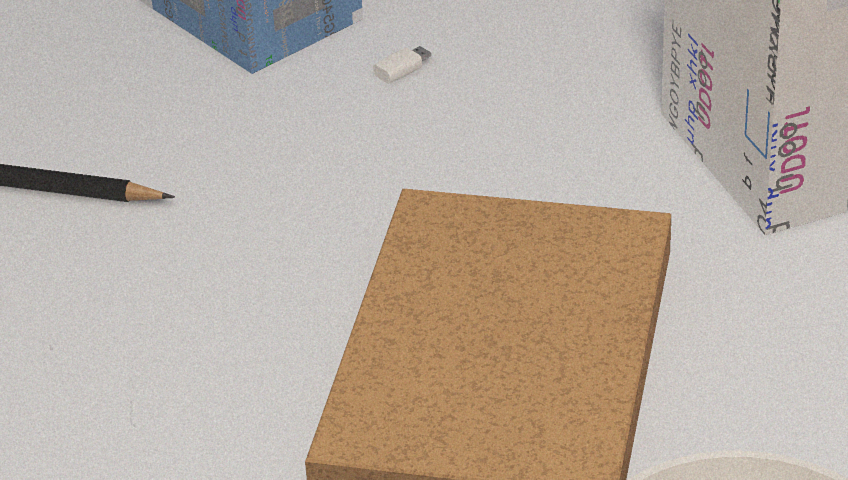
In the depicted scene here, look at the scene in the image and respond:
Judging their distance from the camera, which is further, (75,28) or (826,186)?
(75,28)

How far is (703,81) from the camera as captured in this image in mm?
869

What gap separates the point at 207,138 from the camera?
0.919 meters

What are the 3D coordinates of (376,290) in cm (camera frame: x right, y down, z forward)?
(-1.7, 1.8, 80.4)

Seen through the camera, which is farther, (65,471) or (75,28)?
(75,28)

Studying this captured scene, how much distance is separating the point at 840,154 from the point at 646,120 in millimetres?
101

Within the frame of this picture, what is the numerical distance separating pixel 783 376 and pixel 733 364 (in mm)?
18

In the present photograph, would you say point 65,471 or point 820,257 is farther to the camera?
point 820,257

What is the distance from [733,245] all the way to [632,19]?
6.50 inches

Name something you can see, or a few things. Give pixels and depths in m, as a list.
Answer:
- plug (400, 64): 0.945 m

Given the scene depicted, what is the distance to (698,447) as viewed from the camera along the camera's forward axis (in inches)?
30.00

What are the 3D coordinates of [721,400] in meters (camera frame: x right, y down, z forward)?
(0.105, 0.057, 0.780)

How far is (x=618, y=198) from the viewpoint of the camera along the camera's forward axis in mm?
875

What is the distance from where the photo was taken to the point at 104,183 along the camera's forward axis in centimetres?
88.3

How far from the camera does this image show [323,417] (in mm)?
752

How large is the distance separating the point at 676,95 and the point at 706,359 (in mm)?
143

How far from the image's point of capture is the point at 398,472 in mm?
730

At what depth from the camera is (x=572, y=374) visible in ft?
2.506
